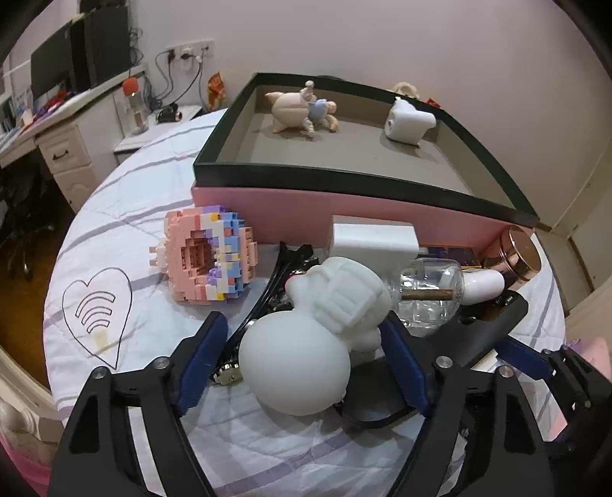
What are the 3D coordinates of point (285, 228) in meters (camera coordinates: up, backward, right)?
(0.012, -0.138, -0.012)

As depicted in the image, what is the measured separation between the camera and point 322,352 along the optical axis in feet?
0.252

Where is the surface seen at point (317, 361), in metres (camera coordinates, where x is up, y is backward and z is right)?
(-0.039, -0.075, 0.004)

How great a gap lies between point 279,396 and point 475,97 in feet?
4.914

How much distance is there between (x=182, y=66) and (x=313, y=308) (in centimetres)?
121.7

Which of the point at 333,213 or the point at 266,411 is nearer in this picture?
the point at 266,411

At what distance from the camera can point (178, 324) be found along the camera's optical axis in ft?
0.357

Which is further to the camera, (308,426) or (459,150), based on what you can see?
(459,150)

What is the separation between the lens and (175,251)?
107mm

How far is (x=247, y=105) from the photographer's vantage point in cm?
21.5

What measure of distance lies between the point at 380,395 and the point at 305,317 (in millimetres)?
51

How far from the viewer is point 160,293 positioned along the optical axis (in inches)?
4.61

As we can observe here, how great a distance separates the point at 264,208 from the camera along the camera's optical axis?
12.6 centimetres

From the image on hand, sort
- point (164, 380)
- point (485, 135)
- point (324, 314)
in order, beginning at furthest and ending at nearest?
1. point (485, 135)
2. point (324, 314)
3. point (164, 380)

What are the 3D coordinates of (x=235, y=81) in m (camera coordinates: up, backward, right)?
(0.770, -0.853, -0.318)

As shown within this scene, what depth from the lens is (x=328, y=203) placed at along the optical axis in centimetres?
12.4

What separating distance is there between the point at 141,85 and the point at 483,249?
1.337m

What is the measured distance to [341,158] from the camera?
220 mm

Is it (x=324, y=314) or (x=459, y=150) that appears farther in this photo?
(x=459, y=150)

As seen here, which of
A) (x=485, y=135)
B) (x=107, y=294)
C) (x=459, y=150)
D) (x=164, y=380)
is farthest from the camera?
(x=485, y=135)

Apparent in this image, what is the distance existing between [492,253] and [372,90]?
25.3 cm

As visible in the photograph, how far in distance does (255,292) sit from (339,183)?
0.075m

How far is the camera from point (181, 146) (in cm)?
21.0
